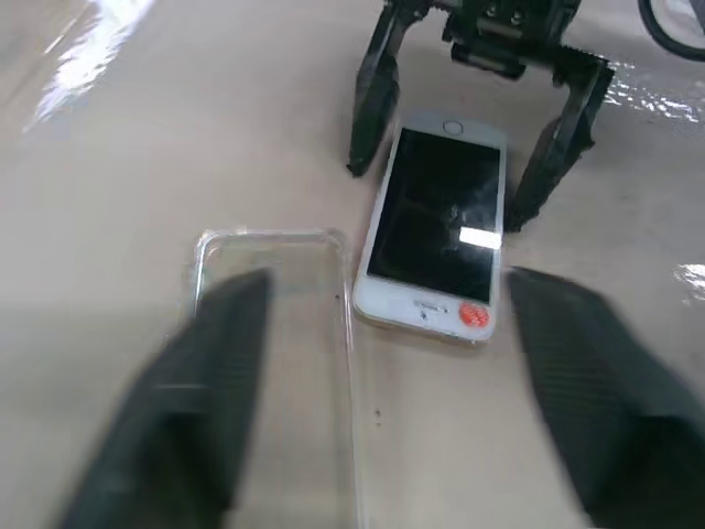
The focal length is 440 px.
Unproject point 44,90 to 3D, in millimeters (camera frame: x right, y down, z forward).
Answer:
(-164, -93, 228)

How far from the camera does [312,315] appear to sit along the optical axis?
16.5cm

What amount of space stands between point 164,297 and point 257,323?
0.091 meters

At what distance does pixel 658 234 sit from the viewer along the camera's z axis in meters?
0.194

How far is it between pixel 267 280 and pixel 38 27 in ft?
0.875

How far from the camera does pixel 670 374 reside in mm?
64

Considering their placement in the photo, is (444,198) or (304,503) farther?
(444,198)

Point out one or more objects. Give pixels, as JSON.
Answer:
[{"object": "clear plastic phone case", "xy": [277, 332]}]

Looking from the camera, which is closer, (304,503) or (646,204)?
(304,503)

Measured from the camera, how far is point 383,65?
193 millimetres

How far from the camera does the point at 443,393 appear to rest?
5.96 inches

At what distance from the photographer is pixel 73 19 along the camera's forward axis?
25.8 cm

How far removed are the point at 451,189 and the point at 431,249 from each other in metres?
0.034

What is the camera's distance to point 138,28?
25.9cm

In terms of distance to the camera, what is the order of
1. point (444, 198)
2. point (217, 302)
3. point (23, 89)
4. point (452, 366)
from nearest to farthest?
point (217, 302)
point (452, 366)
point (444, 198)
point (23, 89)

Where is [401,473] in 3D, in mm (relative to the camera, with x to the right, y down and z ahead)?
(15, 65, 136)

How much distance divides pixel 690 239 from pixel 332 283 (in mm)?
162

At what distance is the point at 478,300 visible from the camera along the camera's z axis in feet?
0.541
